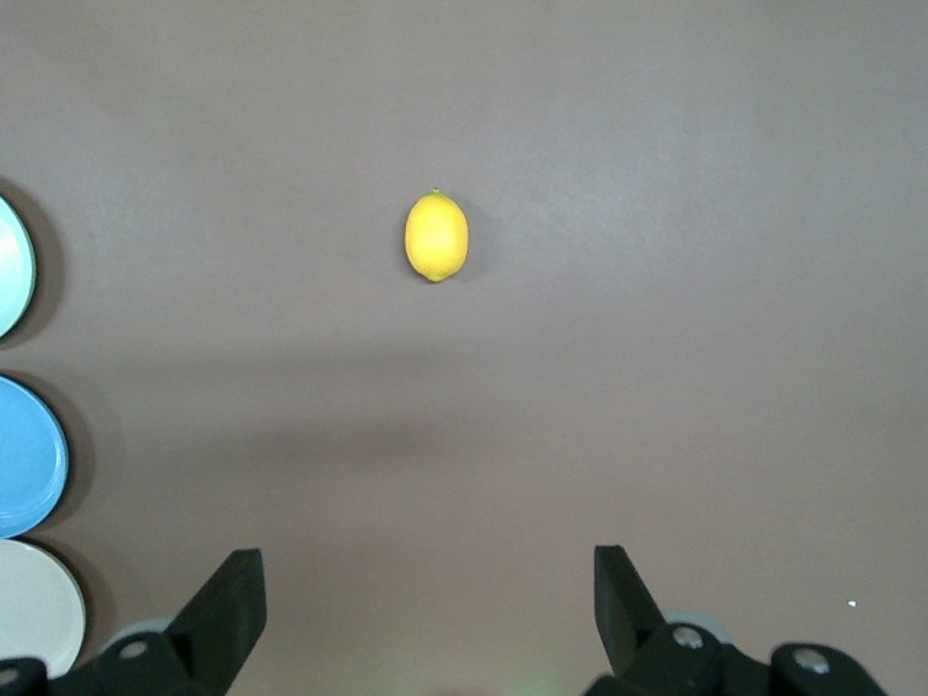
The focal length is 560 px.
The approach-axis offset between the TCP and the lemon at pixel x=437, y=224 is 395 millimetres.
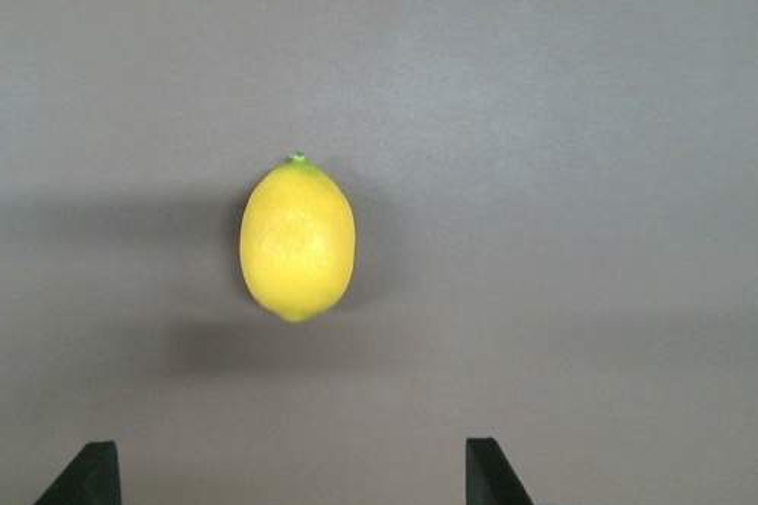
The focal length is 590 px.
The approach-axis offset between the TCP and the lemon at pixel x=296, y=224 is 146 millimetres.
